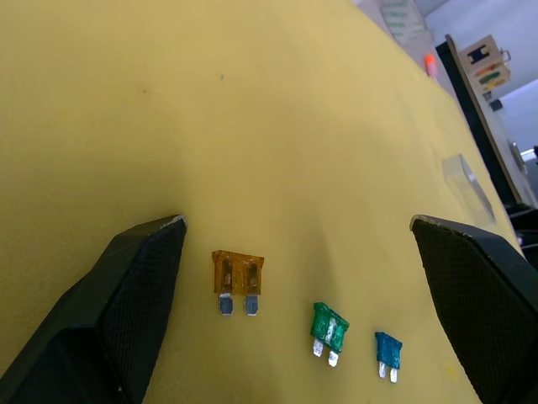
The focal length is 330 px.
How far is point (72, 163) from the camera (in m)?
0.085
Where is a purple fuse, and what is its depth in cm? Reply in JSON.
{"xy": [389, 347], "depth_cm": 14.7}
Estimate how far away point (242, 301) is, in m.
0.102
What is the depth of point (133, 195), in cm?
9.3
